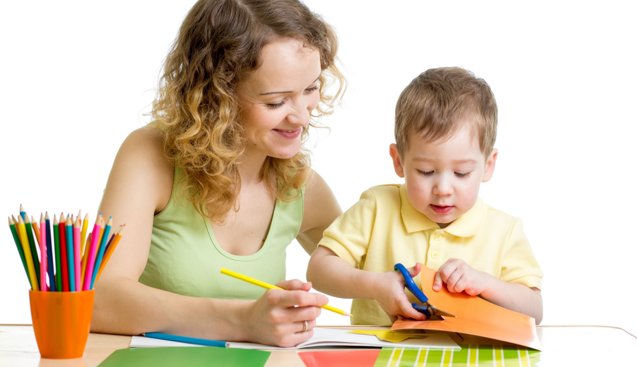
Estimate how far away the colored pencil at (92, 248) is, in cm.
171.2
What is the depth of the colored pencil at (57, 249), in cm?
169.7
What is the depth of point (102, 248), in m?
1.720
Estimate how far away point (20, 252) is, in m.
1.699
